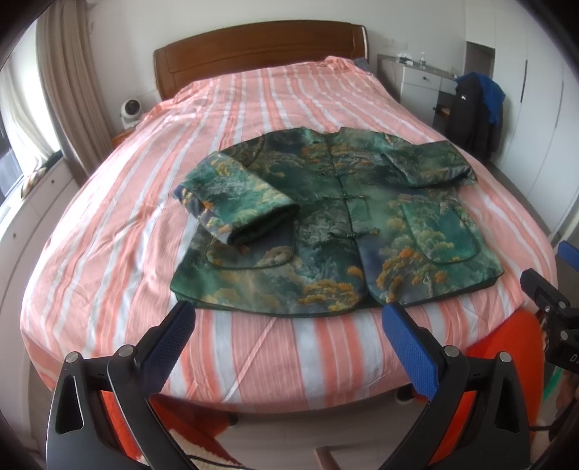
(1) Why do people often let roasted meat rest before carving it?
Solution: Resting helps the meat hold on to its juices when it is cut.
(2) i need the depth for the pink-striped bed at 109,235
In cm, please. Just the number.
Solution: 38.2
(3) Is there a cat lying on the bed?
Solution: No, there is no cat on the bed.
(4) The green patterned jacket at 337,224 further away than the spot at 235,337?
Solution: Yes.
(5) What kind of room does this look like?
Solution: It looks like a bedroom.
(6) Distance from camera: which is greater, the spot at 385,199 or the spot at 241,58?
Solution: spot at 241,58
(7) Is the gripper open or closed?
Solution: It's open.
